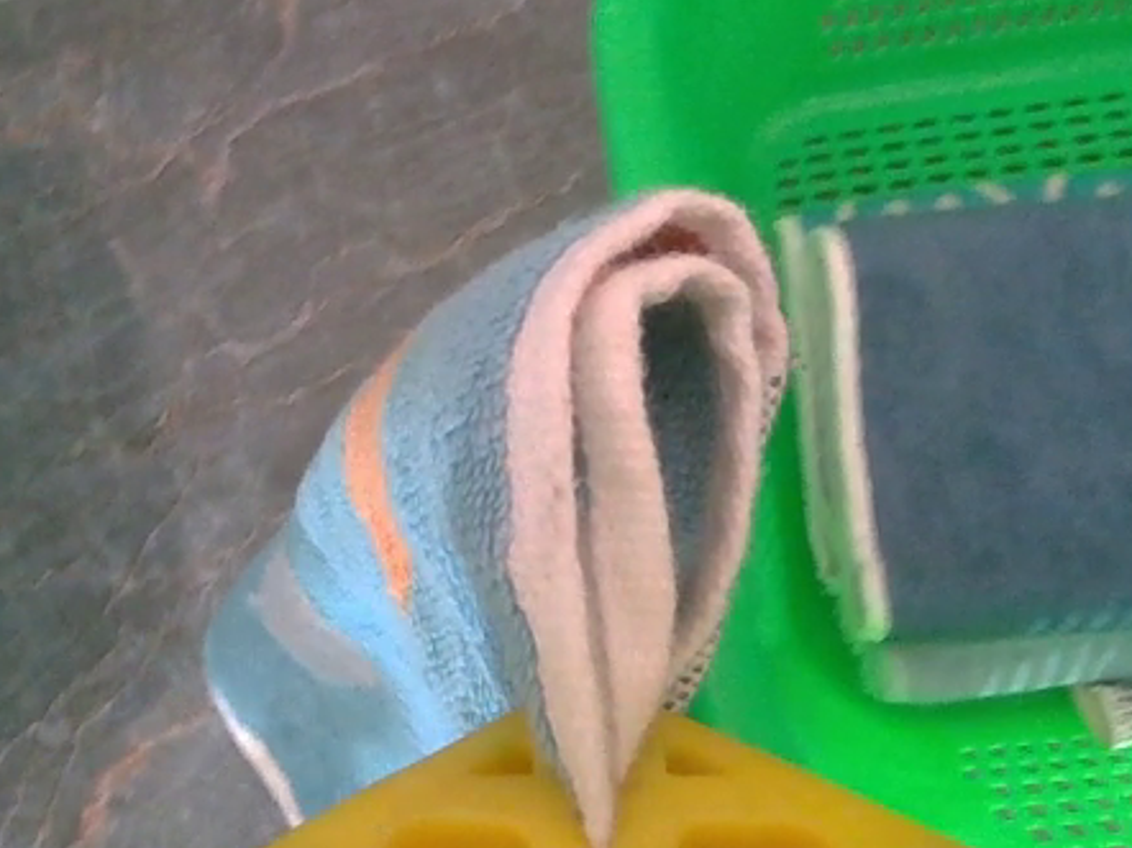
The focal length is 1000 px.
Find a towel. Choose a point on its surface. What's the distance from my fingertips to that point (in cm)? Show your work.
Where the fingertips would meet: pixel (611, 762), depth ≈ 9.3 cm
Towel: pixel (1112, 426), depth ≈ 25.8 cm
Forward = object depth - fingertip depth = 25.8 - 9.3 = 16.5 cm
Right of the fingertips ≈ 13.1 cm
Down from the fingertips ≈ -2.5 cm
Total distance = √(forward² + right² + down²) = √(16.5² + 13.1² + (-2.5)²) = 21.2 cm
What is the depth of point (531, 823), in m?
0.07
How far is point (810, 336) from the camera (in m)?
0.27
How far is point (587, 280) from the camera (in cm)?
8.3
